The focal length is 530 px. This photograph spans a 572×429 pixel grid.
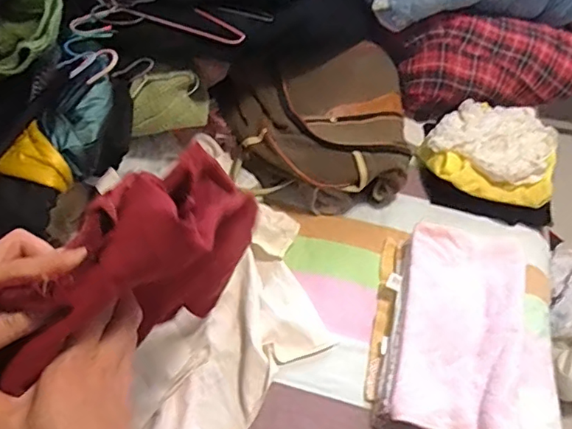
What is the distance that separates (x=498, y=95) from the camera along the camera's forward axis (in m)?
1.379

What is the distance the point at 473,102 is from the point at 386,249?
51.5 cm

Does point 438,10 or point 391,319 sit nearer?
point 391,319

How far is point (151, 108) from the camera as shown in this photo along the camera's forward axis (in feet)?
3.221

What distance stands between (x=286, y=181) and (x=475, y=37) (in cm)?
67.3

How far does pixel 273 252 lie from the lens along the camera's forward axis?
1005 millimetres

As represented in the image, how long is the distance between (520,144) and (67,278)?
1105 mm

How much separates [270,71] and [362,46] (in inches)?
9.55

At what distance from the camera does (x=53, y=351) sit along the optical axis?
303 mm

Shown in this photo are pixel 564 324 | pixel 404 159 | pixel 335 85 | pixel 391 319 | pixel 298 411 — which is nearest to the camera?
pixel 298 411

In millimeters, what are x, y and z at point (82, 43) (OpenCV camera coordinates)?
(-375, -316, 938)

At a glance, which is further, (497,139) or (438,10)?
(438,10)

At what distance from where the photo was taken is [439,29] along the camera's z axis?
4.510ft

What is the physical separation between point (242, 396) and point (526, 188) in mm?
747

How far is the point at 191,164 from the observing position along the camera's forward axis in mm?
330

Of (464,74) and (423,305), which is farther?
(464,74)

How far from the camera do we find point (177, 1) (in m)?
0.997

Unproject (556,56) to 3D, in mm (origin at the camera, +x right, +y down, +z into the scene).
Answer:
(714, -420, 1455)

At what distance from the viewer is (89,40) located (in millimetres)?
934

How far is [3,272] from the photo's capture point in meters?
0.297

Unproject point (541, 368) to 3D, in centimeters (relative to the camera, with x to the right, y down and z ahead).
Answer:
(42.8, 25.9, 93.5)

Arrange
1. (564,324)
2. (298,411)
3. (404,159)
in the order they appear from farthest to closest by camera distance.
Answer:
(564,324) → (404,159) → (298,411)

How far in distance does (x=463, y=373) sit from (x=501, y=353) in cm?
6.4
